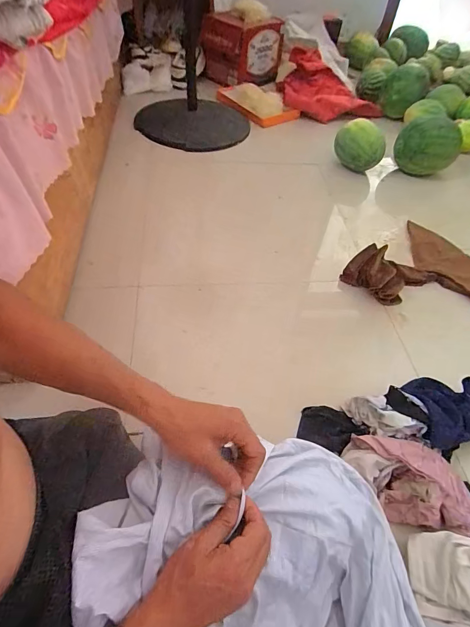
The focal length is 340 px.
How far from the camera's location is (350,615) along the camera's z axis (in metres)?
0.386

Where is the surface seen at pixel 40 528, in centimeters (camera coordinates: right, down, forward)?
(-19.1, 21.1, 32.2)

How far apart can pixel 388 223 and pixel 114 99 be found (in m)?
1.016

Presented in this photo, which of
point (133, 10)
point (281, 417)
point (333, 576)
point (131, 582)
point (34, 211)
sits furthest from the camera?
point (133, 10)

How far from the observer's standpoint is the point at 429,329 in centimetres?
81.3

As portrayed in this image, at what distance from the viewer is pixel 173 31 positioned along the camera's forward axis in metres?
1.658

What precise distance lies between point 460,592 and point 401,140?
1.285 meters

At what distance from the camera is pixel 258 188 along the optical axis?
4.152ft

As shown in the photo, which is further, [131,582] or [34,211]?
[34,211]

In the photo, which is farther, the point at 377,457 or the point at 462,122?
the point at 462,122

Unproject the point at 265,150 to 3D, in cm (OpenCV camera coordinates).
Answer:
(12.0, -61.6, 132.6)

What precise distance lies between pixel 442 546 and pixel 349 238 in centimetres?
79.1

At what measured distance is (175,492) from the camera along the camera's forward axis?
356mm

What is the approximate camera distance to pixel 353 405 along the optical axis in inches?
24.35

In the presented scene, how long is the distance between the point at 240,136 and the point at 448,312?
102.4 cm

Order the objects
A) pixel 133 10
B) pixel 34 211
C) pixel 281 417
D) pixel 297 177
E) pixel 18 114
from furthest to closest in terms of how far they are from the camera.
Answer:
pixel 133 10 → pixel 297 177 → pixel 281 417 → pixel 18 114 → pixel 34 211

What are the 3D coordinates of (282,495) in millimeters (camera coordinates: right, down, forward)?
(58, 221, 391)

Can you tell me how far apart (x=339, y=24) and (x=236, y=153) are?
3.797ft

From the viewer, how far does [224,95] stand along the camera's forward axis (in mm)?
1554

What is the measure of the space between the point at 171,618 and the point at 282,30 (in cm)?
200.1

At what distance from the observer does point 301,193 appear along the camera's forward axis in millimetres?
1193

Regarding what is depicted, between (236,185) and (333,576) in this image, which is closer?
(333,576)

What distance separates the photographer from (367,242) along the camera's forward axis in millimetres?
1005
